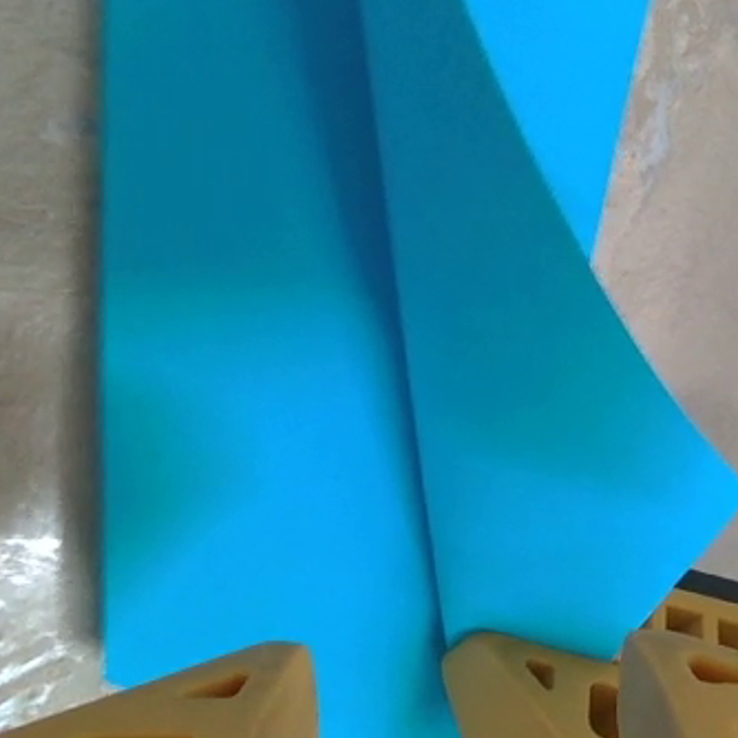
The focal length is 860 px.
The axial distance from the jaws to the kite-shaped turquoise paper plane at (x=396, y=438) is 4.6 cm.
